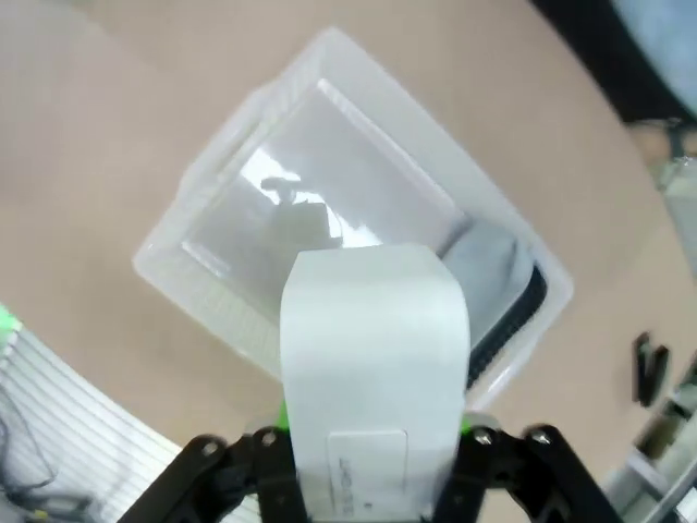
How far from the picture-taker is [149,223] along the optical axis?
31.0 cm

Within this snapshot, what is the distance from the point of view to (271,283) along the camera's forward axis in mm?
337

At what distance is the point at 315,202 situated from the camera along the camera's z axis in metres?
0.329

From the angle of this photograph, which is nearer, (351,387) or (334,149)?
(351,387)

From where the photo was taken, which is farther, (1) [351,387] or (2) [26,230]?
(2) [26,230]

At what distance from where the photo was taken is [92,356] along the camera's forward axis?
32.3cm

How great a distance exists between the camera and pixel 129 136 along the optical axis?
0.292 m

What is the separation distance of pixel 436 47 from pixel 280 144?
0.558 ft

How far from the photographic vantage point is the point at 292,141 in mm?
315

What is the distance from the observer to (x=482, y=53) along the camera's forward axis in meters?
0.325

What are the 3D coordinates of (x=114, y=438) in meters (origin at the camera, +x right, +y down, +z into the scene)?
(-0.352, 0.254, 0.482)

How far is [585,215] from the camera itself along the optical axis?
37.7 cm

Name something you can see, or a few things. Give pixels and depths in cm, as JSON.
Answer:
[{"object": "basket", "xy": [218, 234], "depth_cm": 32.0}, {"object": "box", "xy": [374, 349], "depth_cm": 8.6}]

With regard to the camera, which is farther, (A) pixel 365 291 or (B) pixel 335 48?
(B) pixel 335 48

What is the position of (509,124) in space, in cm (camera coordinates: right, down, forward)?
(15.5, -14.0, 34.4)

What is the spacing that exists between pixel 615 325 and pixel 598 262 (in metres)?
0.098

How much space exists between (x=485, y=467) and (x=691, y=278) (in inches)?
23.60

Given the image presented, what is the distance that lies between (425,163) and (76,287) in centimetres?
33.7
